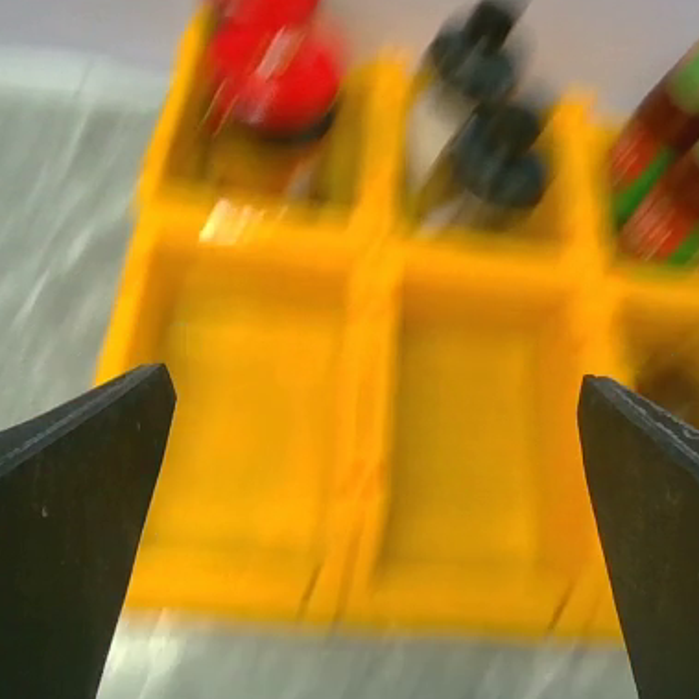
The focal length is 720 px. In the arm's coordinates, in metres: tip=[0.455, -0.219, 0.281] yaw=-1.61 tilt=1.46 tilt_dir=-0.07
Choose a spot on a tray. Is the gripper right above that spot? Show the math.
Tray: pixel (375, 463)
Spot straight below the gripper: (275, 591)
Error right in the picture ≈ 0.036 m
Error up in the picture ≈ 0.048 m
Picture right, in the arm's axes = (cos(yaw), sin(yaw)) = (cos(-1.61), sin(-1.61)) = (-0.039, -0.999)
Picture up, in the arm's axes = (-sin(yaw), cos(yaw)) = (0.999, -0.039)
Move = error right × picture right + error up × picture up = 0.036 × (-0.039, -0.999) + 0.048 × (0.999, -0.039) = (0.047, -0.038) m
New position = tip + move = (0.455, -0.219) + (0.047, -0.038) = (0.502, -0.257) m
Length of the move = √(0.047² + (-0.038)²) = 0.060 m
Lined up (within 0.02 m)? 0.060 ≥ 0.02, so no
